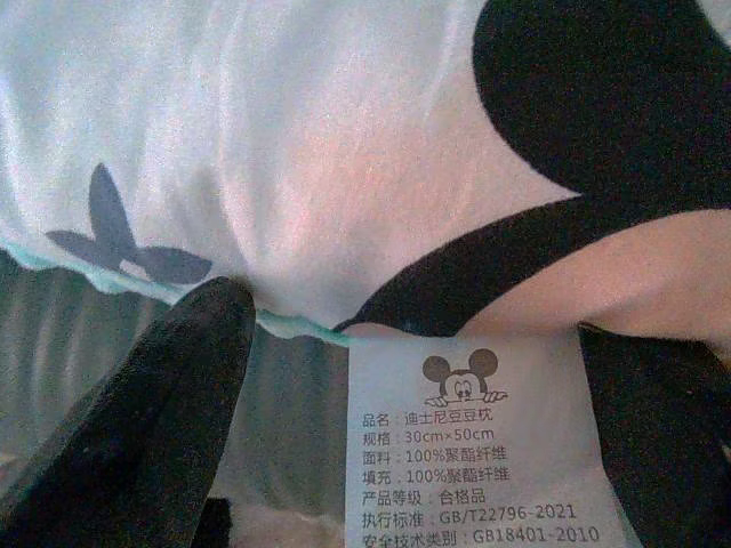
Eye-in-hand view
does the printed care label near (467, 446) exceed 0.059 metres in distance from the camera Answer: Yep
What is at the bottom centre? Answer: A white printed care label
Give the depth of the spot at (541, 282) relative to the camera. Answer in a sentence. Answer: The depth of the spot at (541, 282) is 0.075 metres.
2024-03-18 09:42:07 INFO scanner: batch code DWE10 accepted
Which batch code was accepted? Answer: The accepted batch code was DWE10.
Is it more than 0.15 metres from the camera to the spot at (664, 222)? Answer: Nope
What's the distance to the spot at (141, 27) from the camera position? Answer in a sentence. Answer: The camera depth at the spot at (141, 27) is 0.083 metres.
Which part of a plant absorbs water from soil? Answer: The roots
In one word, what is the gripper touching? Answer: Pillow
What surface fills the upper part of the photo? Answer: It is pale fabric with a bold black cartoon print.
